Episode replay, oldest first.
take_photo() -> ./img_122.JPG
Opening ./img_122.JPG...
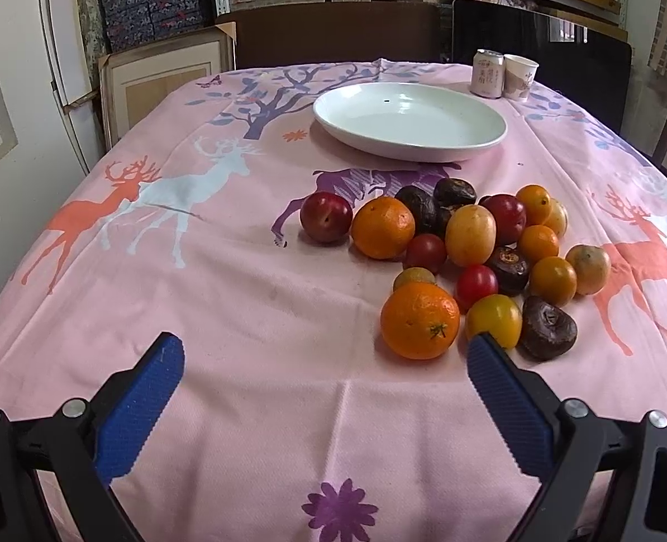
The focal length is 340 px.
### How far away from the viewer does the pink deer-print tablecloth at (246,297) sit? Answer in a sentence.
It's 0.231m away.

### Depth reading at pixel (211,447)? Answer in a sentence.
It's 0.151m away.

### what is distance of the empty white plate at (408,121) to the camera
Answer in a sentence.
The depth is 0.435m.

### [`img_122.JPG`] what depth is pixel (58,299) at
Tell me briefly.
Depth: 0.216m.

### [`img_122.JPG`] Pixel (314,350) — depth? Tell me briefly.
Maybe 0.203m.

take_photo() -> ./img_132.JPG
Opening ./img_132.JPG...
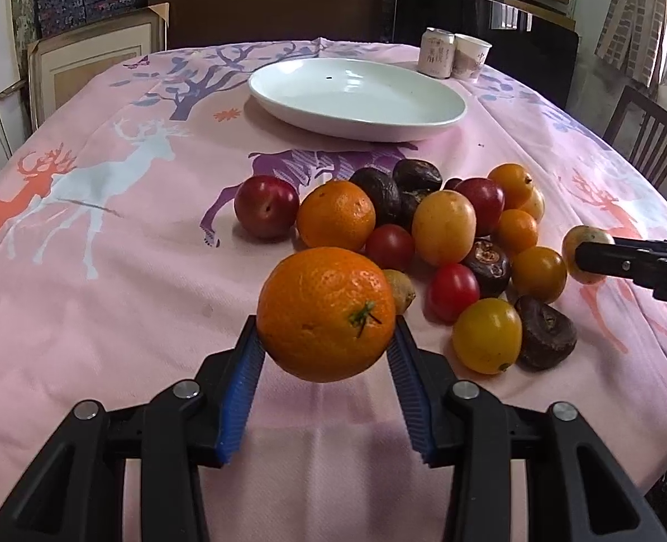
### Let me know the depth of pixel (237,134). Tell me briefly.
0.310m.

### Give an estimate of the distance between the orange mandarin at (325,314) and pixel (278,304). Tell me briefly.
roughly 0.015m

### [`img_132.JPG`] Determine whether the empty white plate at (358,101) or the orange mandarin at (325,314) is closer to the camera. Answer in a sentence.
I'd say the orange mandarin.

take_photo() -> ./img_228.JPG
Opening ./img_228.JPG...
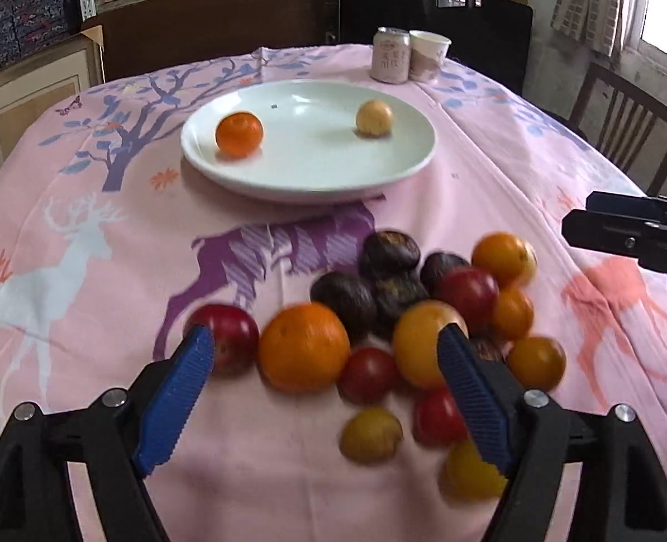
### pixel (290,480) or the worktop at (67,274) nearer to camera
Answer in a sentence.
Pretty sure it's pixel (290,480).

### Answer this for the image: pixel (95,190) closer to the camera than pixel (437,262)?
nope

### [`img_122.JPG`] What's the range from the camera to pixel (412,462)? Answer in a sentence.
It's roughly 0.143m from the lens.

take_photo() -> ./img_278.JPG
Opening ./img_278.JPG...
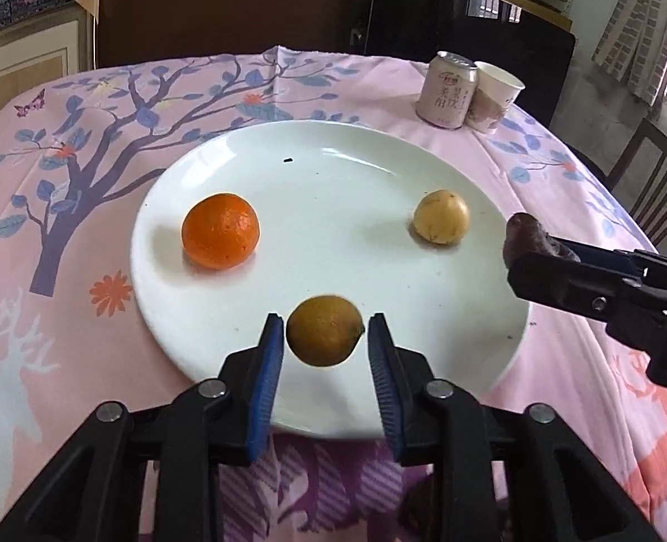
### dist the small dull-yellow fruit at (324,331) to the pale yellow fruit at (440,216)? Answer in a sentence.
That's roughly 0.147m.

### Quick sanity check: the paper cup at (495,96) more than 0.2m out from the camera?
yep

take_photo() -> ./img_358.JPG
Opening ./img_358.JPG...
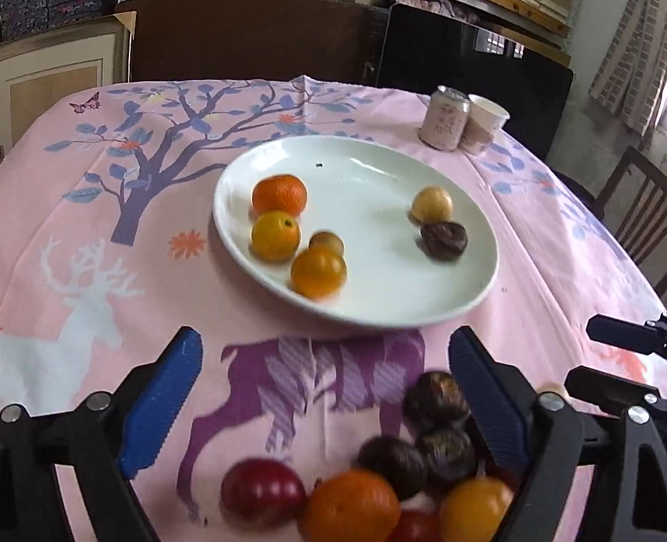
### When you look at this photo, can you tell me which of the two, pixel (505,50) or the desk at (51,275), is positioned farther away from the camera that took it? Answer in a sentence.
That would be pixel (505,50).

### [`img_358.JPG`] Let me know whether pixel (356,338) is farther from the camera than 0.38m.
nope

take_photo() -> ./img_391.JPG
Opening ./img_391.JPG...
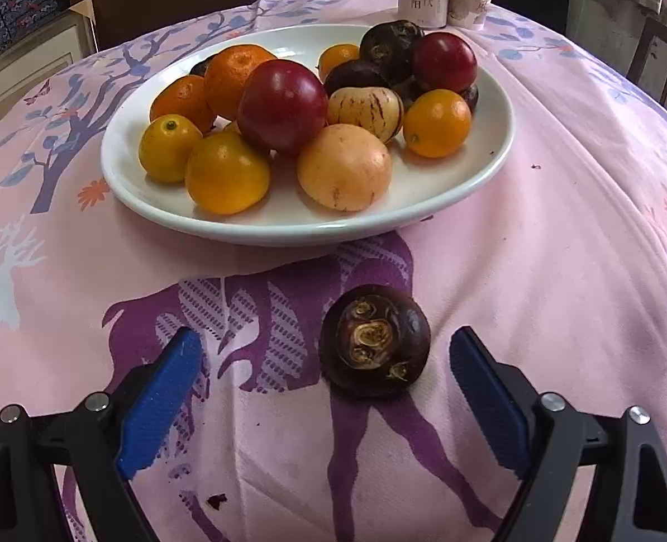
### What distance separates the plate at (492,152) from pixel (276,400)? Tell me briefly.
Somewhere around 0.145m.

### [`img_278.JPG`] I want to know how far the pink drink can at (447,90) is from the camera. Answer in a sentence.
The pink drink can at (447,90) sits about 0.352m away.

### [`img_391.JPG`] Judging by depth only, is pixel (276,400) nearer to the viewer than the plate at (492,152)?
yep

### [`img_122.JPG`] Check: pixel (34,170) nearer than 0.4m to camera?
nope

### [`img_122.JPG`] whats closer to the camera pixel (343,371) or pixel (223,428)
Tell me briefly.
Looks like pixel (223,428).

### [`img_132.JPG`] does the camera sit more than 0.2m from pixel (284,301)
nope

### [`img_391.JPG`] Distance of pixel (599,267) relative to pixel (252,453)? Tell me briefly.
Just about 0.182m.

